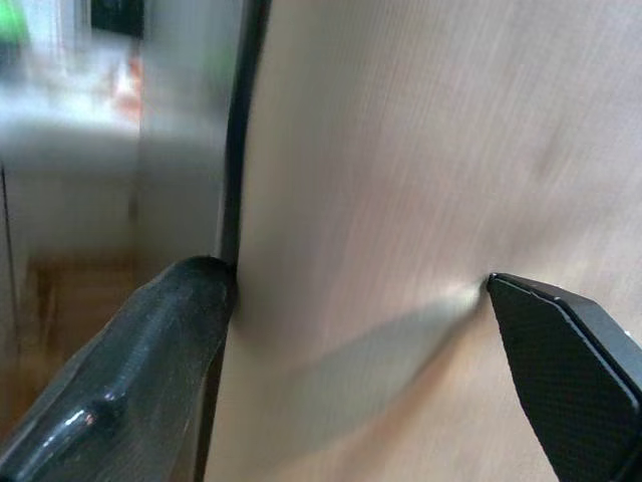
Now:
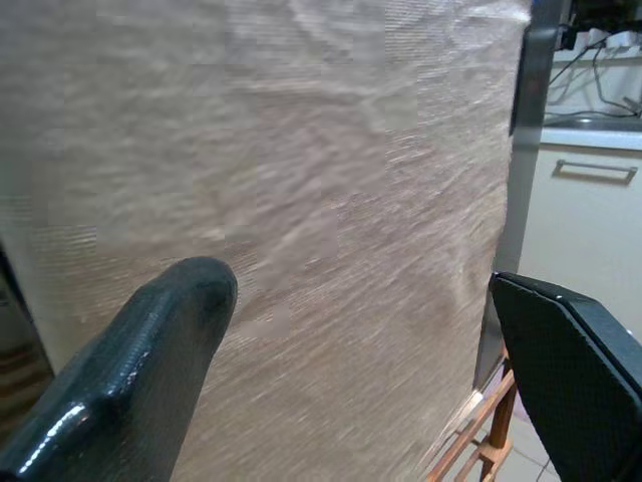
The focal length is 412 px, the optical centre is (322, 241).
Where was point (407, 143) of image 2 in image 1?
out of view
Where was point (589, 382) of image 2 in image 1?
on the gripper
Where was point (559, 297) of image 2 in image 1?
on the gripper
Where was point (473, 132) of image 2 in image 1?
out of view
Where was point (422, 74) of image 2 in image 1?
out of view
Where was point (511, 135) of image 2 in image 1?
out of view
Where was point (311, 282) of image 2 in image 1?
hidden
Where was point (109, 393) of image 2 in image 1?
on the gripper
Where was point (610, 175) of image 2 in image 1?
out of view
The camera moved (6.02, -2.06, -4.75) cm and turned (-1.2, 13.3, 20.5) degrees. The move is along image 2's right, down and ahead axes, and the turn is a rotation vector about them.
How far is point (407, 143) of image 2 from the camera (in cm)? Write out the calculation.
In image 1: out of view, so can't triangulate
Depth ≈ 21.5 cm
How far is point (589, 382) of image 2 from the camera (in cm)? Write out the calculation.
In image 1: it moves with the camera, so can't triangulate
Depth ≈ 6.6 cm
